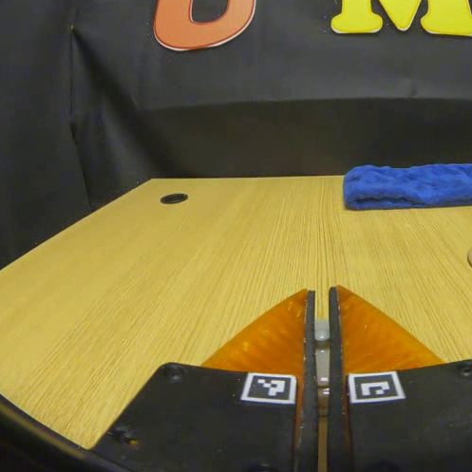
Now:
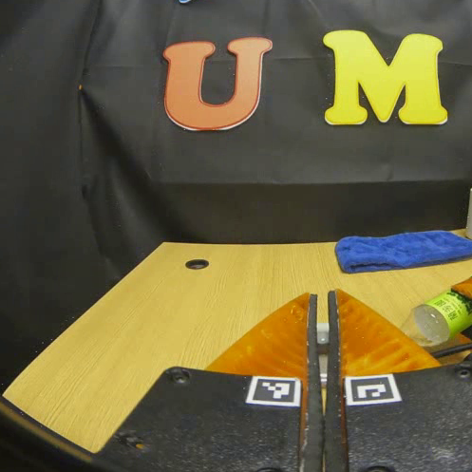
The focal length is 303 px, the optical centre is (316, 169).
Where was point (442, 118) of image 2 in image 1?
out of view
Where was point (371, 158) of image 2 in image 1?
[389, 71]
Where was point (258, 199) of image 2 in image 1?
[253, 123]
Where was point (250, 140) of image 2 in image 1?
[245, 55]
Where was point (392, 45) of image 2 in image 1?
out of view
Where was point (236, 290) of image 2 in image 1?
[204, 224]
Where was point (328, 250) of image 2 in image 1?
[334, 183]
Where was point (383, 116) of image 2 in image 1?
[402, 24]
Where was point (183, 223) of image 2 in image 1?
[173, 154]
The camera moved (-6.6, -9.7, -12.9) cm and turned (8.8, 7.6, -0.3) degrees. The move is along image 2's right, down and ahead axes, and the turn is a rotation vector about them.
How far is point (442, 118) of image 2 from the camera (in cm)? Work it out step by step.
Same point in image 1: out of view, so can't triangulate
Depth by eye ≈ 73.2 cm
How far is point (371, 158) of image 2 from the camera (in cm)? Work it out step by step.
Same point in image 1: (389, 71)
Lens distortion: too large to triangulate
Depth by eye ≈ 71.4 cm
